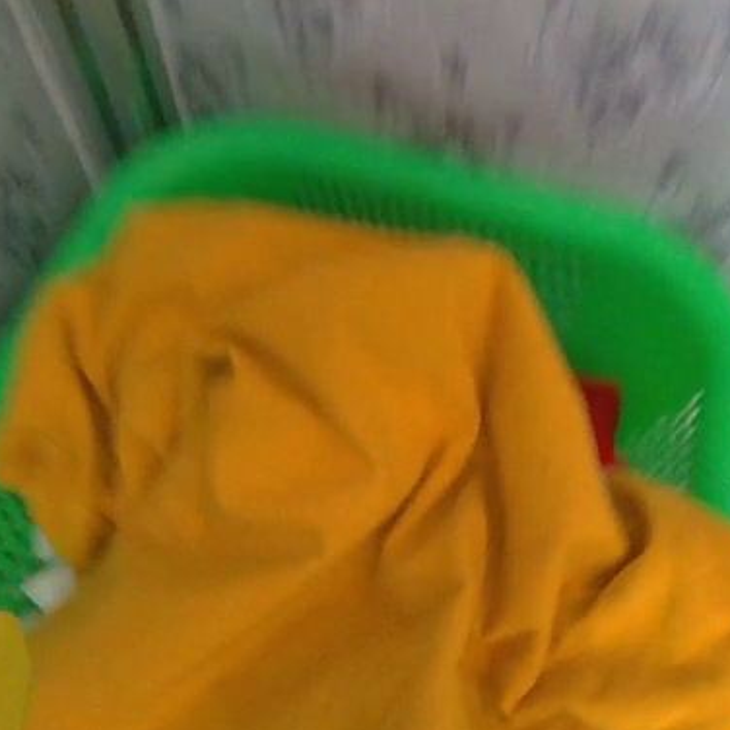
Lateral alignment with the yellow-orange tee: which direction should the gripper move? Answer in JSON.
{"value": "left"}
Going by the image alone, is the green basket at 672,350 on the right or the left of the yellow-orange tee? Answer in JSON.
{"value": "right"}
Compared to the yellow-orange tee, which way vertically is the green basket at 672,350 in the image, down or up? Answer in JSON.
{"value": "up"}
